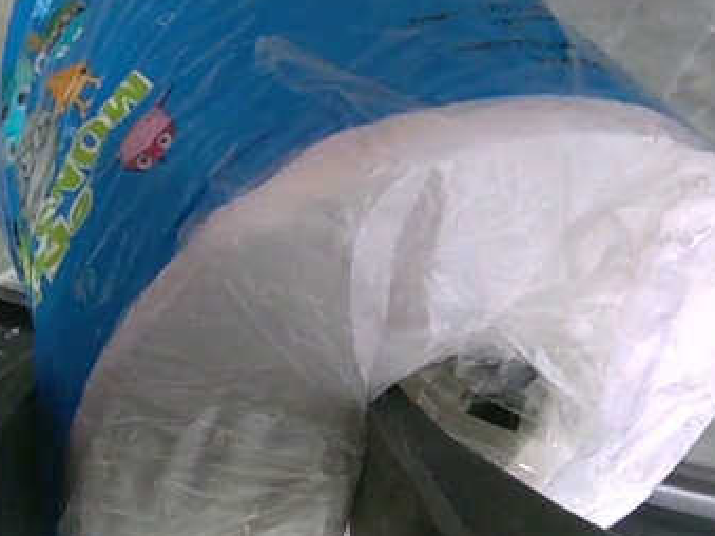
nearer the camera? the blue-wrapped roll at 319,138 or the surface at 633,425 blue-wrapped roll at 319,138
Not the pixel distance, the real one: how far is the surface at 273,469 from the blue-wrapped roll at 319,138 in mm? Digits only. 45
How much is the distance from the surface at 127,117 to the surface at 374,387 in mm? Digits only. 47
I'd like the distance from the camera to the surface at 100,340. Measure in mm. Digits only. 105
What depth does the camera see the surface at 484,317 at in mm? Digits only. 116
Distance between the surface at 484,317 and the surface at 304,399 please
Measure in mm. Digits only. 24
